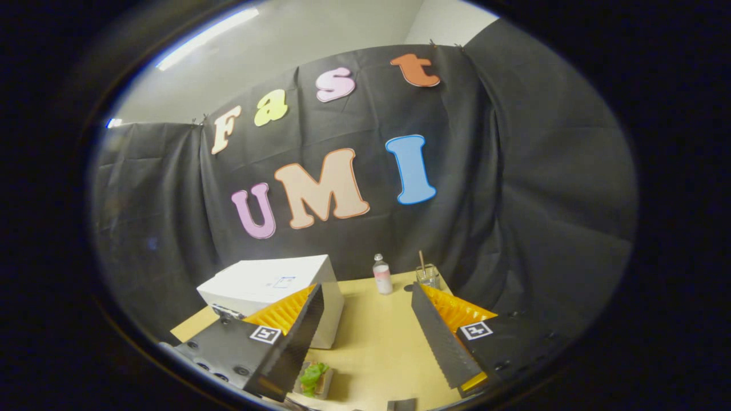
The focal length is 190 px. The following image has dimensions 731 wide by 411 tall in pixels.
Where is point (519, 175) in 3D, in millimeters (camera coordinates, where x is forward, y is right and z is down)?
(549, 622, -161)

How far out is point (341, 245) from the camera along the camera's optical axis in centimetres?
77.1

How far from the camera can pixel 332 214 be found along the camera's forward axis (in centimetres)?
74.1

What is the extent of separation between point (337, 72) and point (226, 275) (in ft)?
3.60

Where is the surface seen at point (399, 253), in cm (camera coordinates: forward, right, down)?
(77.0, 13.9, 21.5)

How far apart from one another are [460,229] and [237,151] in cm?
118.4

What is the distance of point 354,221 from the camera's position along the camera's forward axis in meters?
0.74

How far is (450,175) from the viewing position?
0.67m

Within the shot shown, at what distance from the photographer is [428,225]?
2.374ft

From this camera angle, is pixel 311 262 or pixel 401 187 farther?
pixel 401 187

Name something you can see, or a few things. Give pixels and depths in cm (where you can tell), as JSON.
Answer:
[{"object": "stick", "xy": [422, 260]}, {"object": "small bottle", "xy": [381, 275], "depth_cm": 63.3}, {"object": "wooden table", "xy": [382, 342], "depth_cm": 38.4}, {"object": "sandwich", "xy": [313, 379]}, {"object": "microwave", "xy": [268, 282], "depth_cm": 41.1}]

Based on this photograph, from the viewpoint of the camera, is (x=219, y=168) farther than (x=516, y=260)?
Yes

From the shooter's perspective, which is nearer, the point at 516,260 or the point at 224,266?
the point at 516,260

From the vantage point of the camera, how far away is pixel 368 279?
793 millimetres

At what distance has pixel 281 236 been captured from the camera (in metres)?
0.79

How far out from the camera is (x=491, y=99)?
20.91 inches

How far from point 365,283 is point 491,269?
25.91 inches

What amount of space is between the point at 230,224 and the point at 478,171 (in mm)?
1292
